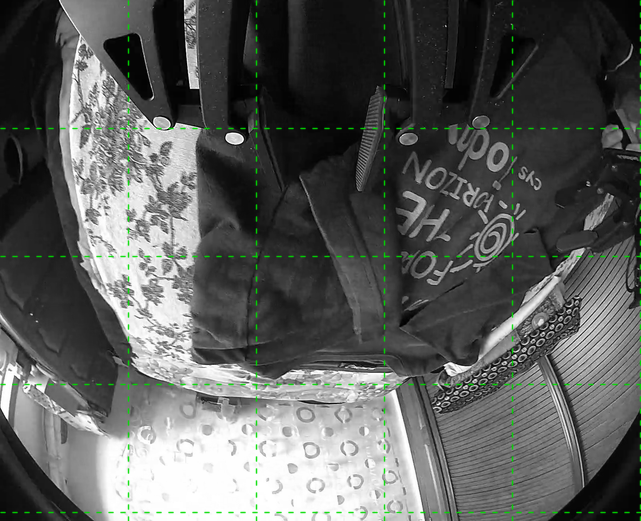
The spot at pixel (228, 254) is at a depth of 178 mm.
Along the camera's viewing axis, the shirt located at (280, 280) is 200 mm out.
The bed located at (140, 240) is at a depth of 174 mm.
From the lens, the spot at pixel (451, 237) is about 203 mm away.
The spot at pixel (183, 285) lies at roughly 210 mm from the camera.
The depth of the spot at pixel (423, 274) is 225 mm.
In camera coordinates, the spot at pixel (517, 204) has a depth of 188 mm.
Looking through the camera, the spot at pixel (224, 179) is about 144 mm away.
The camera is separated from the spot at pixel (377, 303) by 222 mm.
